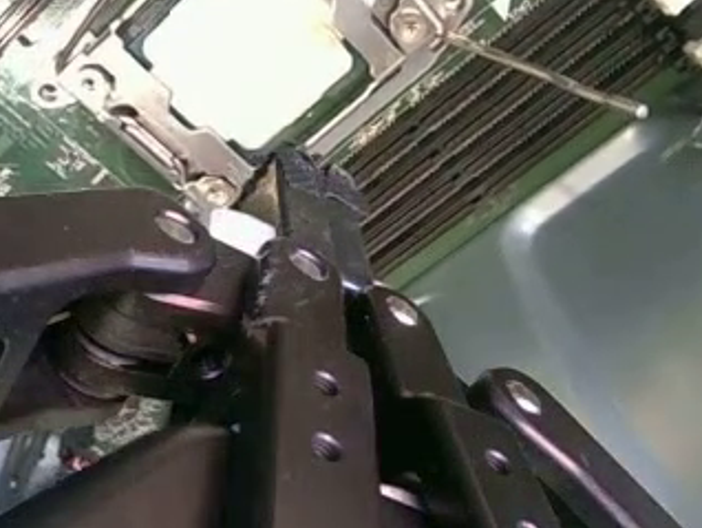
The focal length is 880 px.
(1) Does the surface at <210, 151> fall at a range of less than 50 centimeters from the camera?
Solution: yes
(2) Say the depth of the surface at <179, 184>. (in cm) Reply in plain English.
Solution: Looking through the camera, the surface at <179, 184> is about 24.2 centimeters away.
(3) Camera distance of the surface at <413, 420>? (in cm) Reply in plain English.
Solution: Along the camera's viewing axis, the surface at <413, 420> is 10.2 centimeters out.
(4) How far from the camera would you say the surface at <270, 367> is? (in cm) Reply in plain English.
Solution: The estimated depth of the surface at <270, 367> from the camera is 9.1 centimeters.
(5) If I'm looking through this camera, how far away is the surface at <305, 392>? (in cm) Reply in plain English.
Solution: Judging by eye, the surface at <305, 392> is 8.9 centimeters from the camera.
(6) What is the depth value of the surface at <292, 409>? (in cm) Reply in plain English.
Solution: From the viewpoint of this photo, the surface at <292, 409> is 8.5 centimeters away.
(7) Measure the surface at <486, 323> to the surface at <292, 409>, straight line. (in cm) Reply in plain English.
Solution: The surface at <486, 323> and the surface at <292, 409> sit about 16.8 centimeters from each other.
